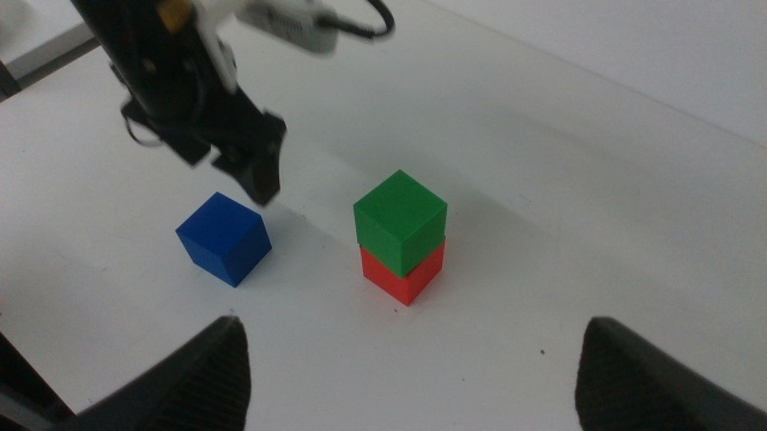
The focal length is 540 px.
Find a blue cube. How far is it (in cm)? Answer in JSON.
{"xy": [222, 232], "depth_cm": 44.3}
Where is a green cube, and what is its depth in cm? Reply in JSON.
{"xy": [400, 211], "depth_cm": 38.9}
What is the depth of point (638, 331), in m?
0.44
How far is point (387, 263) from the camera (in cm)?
41.4
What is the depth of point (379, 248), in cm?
40.8
